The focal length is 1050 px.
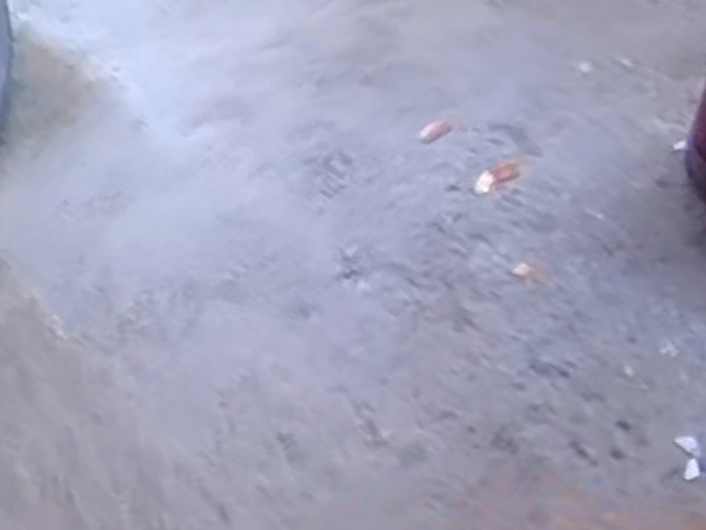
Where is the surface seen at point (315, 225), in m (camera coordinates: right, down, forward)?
(-0.042, -0.044, 1.156)

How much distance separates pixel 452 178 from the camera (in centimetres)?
119.9

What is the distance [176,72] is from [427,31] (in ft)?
1.065

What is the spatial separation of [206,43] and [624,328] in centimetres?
65.4

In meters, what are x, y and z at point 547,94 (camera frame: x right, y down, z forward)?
(0.237, -0.208, 1.276)

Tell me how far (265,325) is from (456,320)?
0.197 metres

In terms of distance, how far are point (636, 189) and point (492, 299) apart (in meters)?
0.231

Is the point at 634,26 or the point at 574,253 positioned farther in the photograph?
the point at 634,26

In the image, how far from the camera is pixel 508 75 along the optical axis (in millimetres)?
1291

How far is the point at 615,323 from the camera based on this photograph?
1069 mm

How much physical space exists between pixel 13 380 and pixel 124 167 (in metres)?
0.297

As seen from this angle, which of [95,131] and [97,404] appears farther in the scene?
[95,131]

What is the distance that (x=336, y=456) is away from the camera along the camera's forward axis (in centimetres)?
99.7

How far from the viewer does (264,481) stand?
98.0cm

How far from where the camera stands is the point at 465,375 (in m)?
1.040

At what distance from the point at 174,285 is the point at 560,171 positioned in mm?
450

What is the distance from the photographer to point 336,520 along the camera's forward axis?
951mm

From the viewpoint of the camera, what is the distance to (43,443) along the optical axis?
100.3cm

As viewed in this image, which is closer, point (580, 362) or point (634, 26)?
point (580, 362)

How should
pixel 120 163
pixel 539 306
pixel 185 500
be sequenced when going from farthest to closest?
1. pixel 120 163
2. pixel 539 306
3. pixel 185 500

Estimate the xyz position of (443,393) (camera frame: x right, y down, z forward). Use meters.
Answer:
(0.088, 0.126, 1.029)

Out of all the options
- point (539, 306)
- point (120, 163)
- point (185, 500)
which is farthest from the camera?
point (120, 163)

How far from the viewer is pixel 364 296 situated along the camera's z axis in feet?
3.618
